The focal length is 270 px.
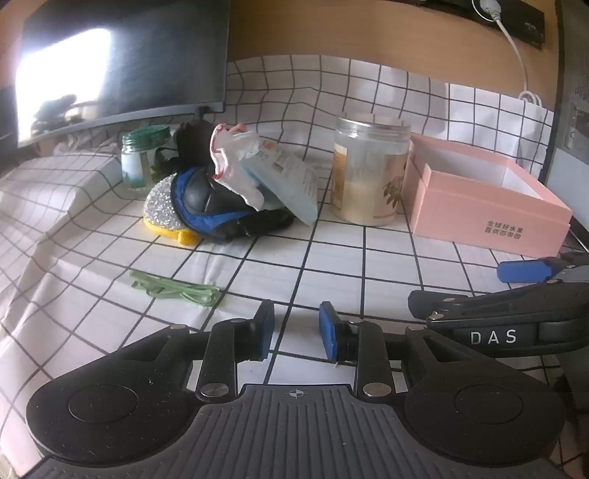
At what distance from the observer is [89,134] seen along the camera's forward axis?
17.45 inches

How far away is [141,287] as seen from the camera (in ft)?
0.614

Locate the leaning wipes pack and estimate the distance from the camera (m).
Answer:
(291, 177), 0.272 m

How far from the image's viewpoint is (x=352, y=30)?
1.149 feet

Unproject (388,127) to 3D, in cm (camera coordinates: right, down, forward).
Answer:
(8.1, -10.1, 21.3)

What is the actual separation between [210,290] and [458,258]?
0.714 feet

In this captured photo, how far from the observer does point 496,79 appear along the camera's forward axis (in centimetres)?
31.4

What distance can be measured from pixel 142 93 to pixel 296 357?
0.444 meters

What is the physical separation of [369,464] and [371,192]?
0.764 feet

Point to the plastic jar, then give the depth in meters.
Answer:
(370,170), 0.234 meters

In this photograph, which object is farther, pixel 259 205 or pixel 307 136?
pixel 307 136

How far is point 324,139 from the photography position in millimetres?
396

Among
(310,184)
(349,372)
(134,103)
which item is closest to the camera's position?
(349,372)

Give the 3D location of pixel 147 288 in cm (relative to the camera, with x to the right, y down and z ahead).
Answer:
(-11.1, 3.3, 18.6)

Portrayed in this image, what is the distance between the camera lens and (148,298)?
179mm

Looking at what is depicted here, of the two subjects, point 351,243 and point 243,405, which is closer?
point 243,405

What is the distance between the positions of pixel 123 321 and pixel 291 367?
0.388ft

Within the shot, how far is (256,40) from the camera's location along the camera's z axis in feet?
1.282

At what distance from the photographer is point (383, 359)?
73 mm
